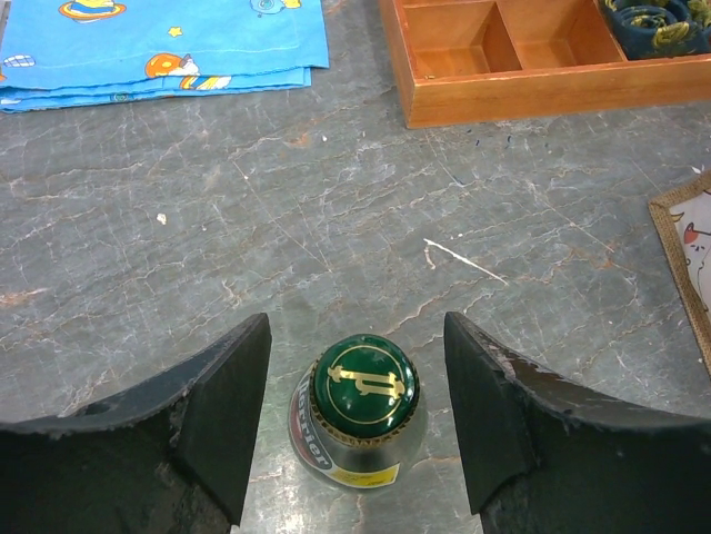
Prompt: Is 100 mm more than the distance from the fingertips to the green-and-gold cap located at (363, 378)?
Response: Yes

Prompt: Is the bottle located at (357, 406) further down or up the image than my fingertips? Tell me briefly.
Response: In the image, the bottle located at (357, 406) appears further down.

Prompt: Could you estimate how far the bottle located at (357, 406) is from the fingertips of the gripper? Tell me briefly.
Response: Distance from the claw tips to the bottle located at (357, 406) is estimated at 2.0 in.

